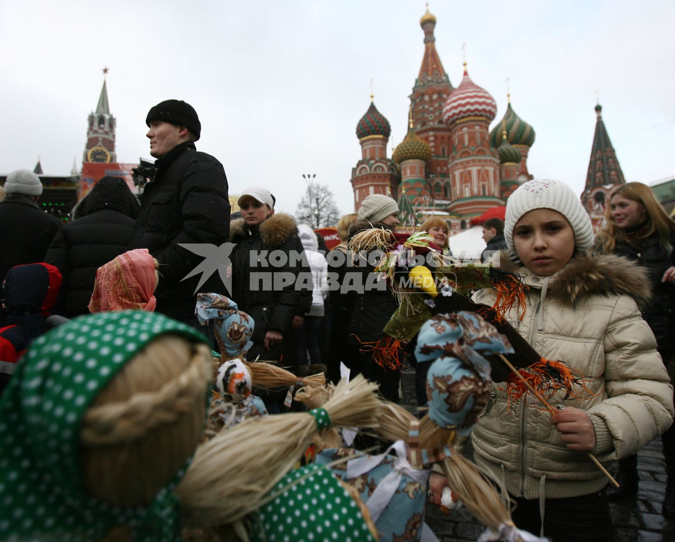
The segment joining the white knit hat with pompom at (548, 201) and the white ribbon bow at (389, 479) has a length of 3 feet.
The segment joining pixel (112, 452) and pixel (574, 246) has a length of 4 feet.
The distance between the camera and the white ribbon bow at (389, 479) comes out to 3 feet.
